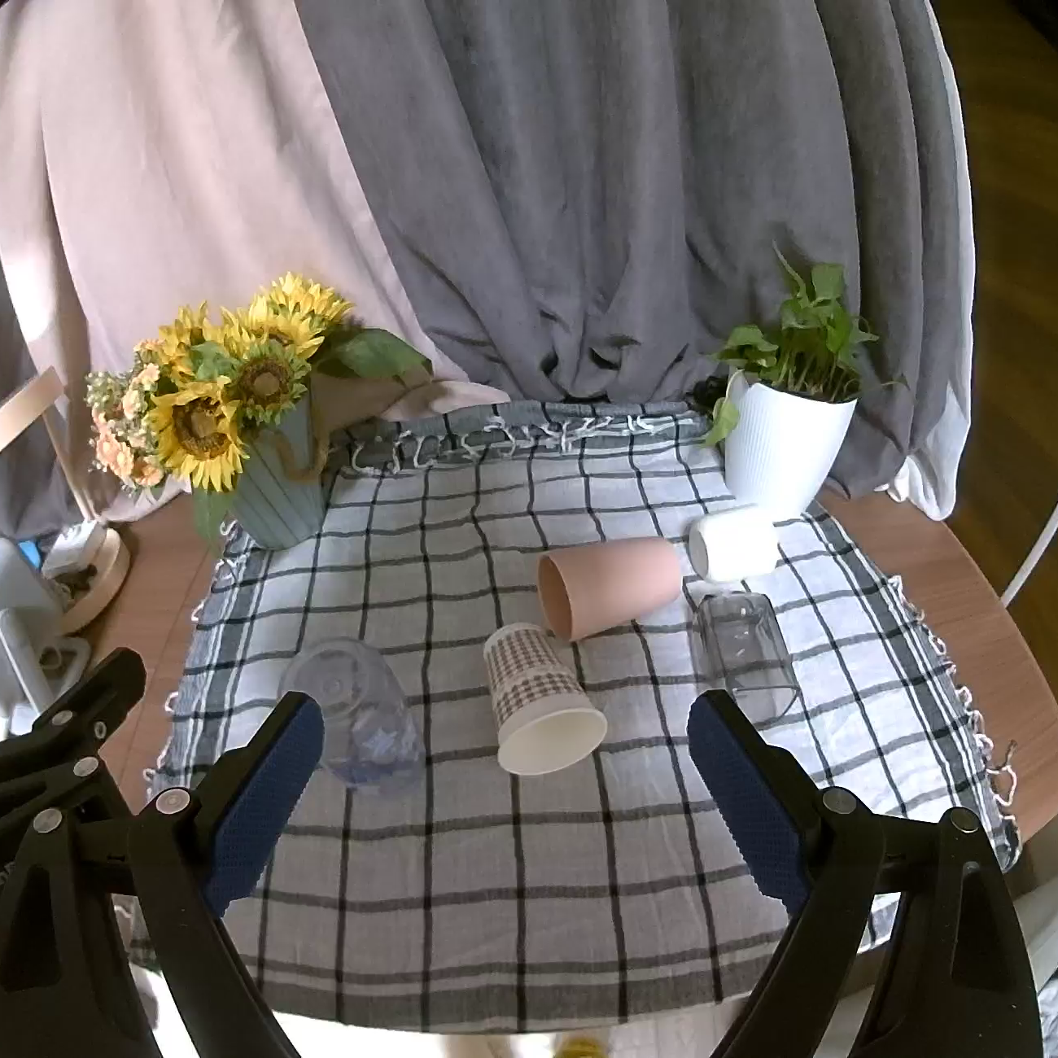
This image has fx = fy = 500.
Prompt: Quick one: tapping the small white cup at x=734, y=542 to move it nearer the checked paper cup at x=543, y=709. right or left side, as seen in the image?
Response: right

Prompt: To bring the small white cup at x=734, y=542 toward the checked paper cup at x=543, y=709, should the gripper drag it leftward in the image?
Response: yes

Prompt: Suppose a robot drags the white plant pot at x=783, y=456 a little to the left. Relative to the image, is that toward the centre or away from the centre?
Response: toward the centre

